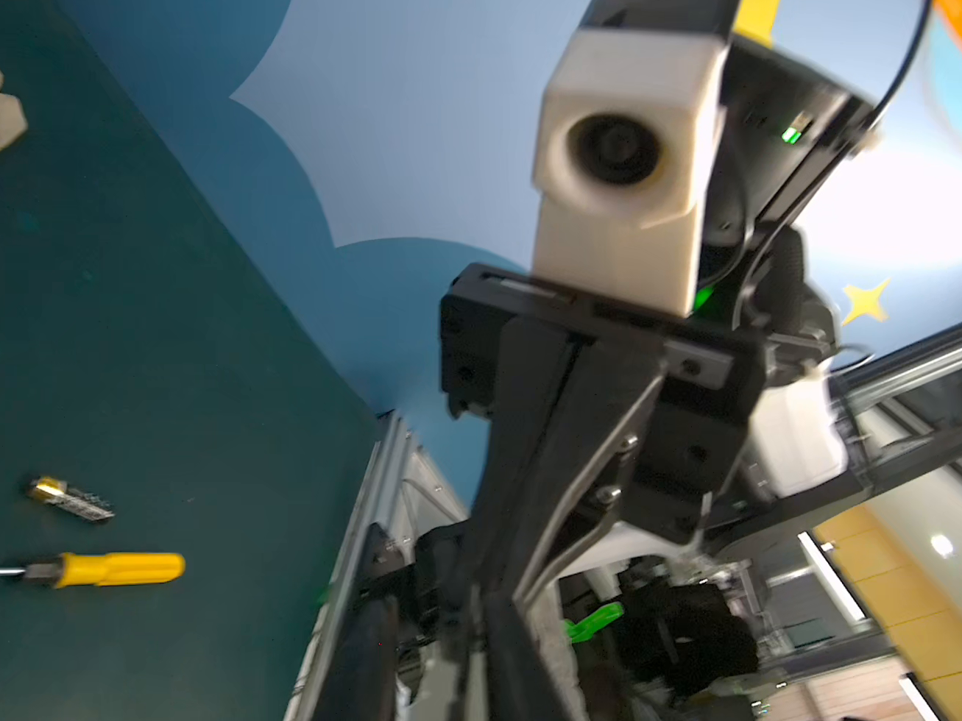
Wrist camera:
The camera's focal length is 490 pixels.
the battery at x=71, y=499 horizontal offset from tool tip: left by 9 inches
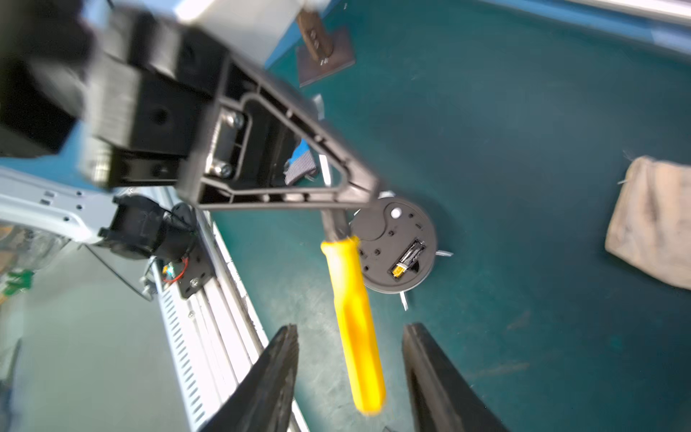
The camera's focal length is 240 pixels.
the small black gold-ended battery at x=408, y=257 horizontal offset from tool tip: right by 3 inches
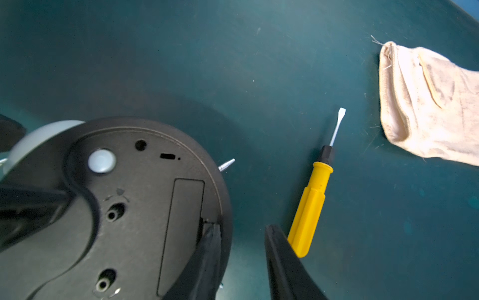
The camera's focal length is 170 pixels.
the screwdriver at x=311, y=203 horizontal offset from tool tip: right by 3 inches
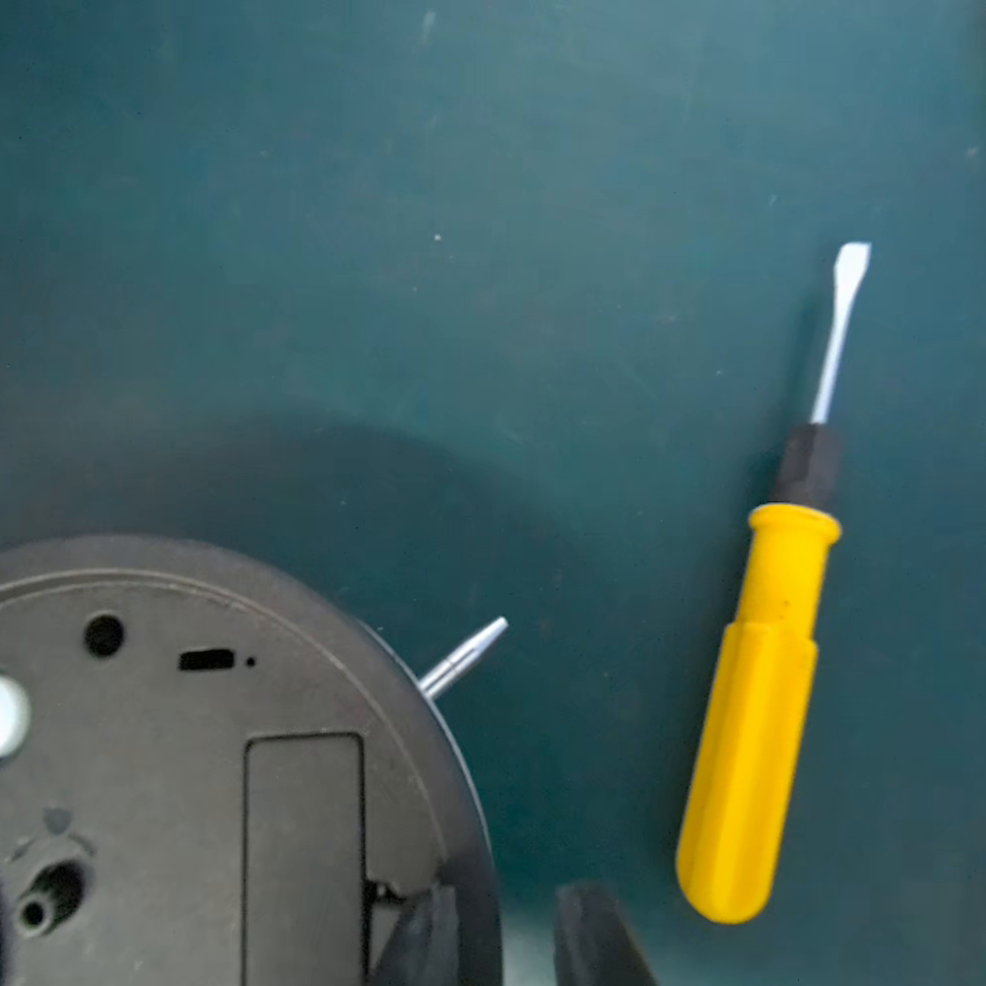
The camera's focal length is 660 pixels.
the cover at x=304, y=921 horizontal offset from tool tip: left by 1 inch
